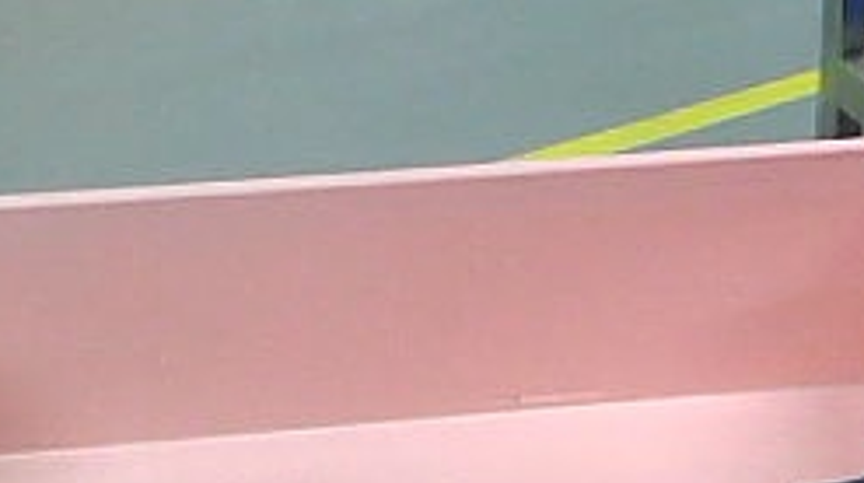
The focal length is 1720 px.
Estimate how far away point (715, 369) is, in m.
0.546
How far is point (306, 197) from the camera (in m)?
0.480
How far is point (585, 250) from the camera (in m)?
0.509
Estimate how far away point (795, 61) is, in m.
2.677
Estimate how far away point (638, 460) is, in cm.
53.2
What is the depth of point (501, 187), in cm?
49.1
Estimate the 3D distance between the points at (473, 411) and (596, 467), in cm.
4.2
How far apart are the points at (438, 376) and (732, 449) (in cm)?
9.4
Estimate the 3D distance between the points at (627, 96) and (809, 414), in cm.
188.3
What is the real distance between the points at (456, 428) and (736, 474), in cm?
8.8
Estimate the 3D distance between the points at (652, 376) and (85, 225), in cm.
17.9
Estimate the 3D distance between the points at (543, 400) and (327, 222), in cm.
10.1
